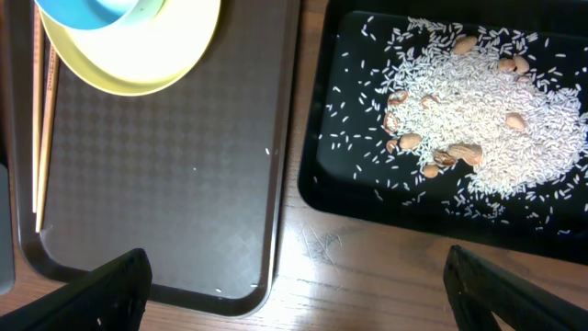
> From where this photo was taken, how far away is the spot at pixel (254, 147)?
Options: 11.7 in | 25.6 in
11.7 in
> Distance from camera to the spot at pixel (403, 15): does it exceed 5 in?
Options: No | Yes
Yes
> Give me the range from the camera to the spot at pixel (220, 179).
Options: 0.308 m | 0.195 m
0.308 m
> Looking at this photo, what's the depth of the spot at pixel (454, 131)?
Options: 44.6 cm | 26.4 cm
26.4 cm
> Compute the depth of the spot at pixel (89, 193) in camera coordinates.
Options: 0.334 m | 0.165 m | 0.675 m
0.334 m
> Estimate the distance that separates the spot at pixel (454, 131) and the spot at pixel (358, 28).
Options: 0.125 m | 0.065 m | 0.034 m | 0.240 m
0.125 m
